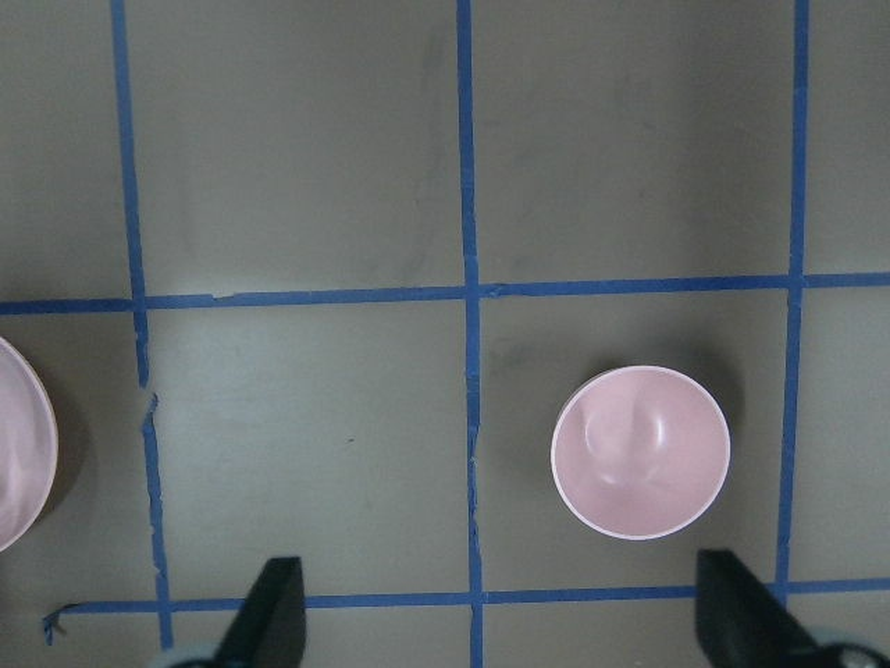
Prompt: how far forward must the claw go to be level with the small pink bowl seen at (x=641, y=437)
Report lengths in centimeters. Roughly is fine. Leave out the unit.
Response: 32

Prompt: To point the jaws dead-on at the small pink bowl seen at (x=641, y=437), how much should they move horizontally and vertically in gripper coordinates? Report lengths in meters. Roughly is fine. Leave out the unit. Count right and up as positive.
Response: (0.13, -0.05)

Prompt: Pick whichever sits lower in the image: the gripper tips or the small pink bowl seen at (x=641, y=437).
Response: the gripper tips

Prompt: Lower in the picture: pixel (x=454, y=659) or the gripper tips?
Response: pixel (x=454, y=659)

